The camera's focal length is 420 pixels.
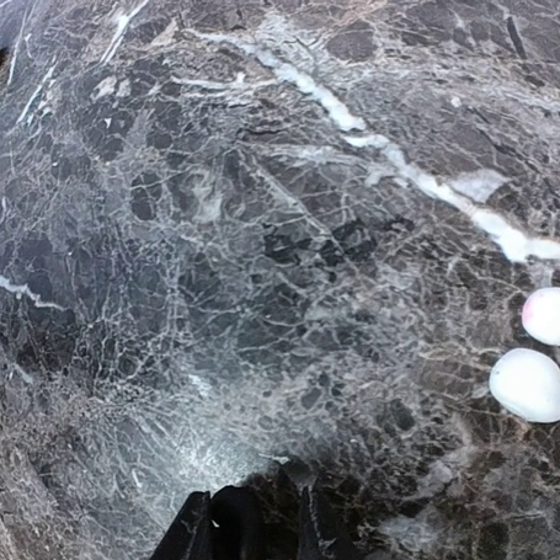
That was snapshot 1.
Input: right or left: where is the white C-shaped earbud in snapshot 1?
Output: right
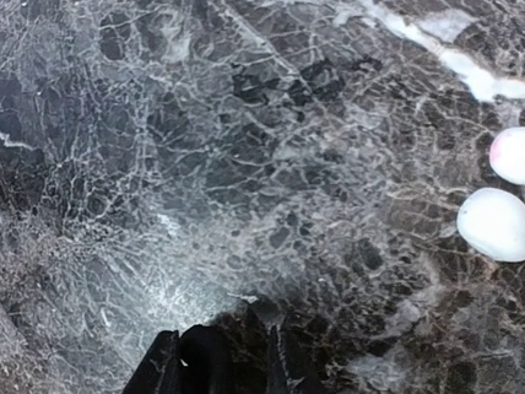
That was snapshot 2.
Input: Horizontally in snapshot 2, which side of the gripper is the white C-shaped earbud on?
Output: right
